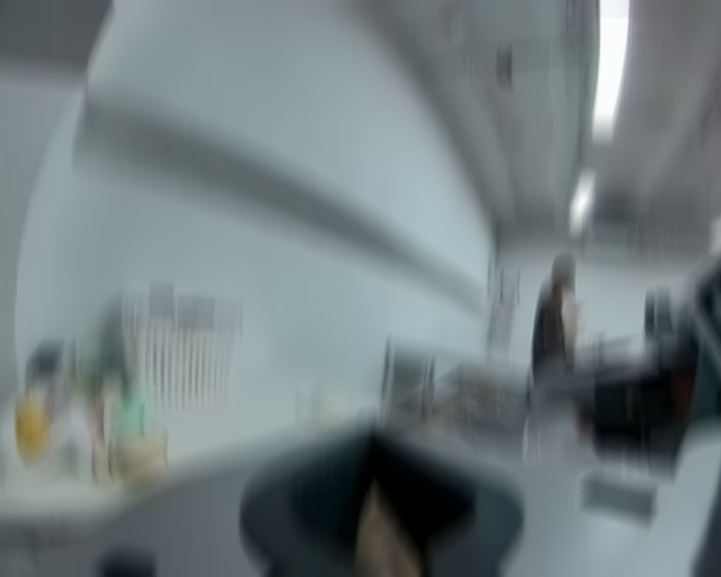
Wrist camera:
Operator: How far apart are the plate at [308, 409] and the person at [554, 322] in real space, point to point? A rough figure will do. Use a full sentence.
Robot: The Euclidean distance from the plate at [308, 409] to the person at [554, 322] measures 1.8 m.
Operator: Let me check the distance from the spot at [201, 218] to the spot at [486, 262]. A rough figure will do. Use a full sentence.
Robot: In the real scene, the spot at [201, 218] and the spot at [486, 262] are separated by 4.0 m, point to point.
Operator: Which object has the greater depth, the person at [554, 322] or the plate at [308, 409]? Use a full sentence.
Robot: Between the person at [554, 322] and the plate at [308, 409], the one lying at greater depth is the person.
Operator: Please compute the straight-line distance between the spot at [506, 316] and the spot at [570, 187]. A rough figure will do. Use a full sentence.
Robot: The distance from the spot at [506, 316] to the spot at [570, 187] is 2.7 m.
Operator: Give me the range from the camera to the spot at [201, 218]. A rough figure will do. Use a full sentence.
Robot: The distance from the camera to the spot at [201, 218] is 0.7 m.
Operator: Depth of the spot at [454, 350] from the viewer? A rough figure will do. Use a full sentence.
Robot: In camera coordinates, the spot at [454, 350] has a depth of 1.9 m.
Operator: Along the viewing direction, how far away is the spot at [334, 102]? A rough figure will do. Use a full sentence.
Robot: The spot at [334, 102] lies at roughly 0.9 m from the camera.
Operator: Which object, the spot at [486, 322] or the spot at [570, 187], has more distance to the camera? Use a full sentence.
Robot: For the spot at [486, 322] versus the spot at [570, 187], the deeper object is the spot at [486, 322].
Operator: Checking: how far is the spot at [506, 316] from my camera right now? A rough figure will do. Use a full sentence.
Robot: Relative to the camera, the spot at [506, 316] sits at a depth of 4.3 m.
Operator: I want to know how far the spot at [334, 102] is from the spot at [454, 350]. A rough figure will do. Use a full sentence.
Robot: The actual distance between the spot at [334, 102] and the spot at [454, 350] is close to 1.9 m.
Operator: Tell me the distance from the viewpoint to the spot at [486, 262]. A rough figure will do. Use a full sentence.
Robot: Measured from the camera, the spot at [486, 262] is 3.7 m away.
